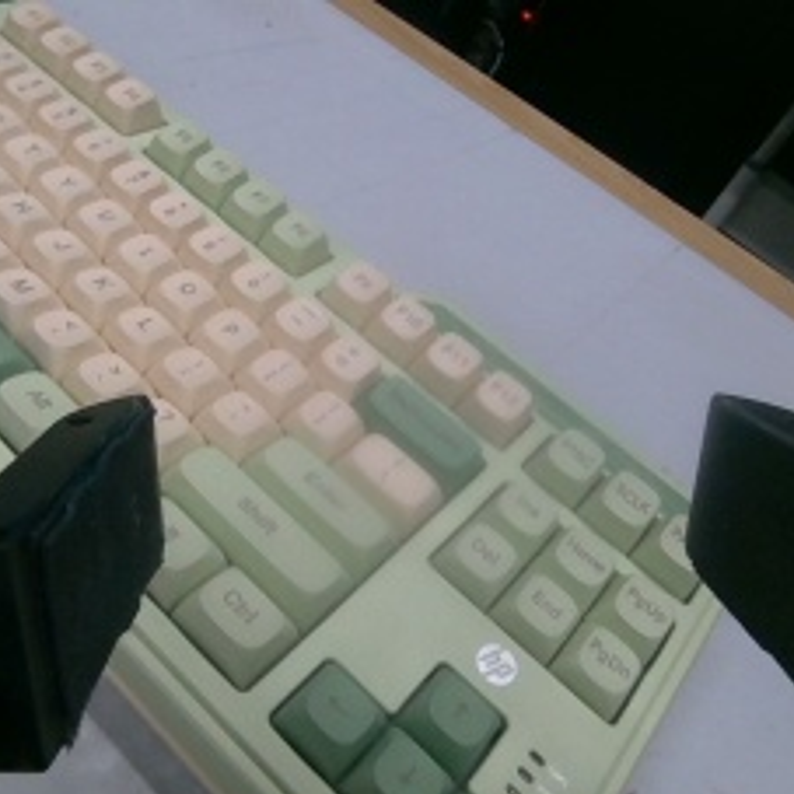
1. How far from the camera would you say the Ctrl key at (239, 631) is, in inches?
6.3 in
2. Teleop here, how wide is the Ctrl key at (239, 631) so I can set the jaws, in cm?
2.2 cm
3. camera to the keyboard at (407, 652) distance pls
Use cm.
17.5 cm
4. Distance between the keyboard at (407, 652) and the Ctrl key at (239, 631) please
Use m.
0.040 m
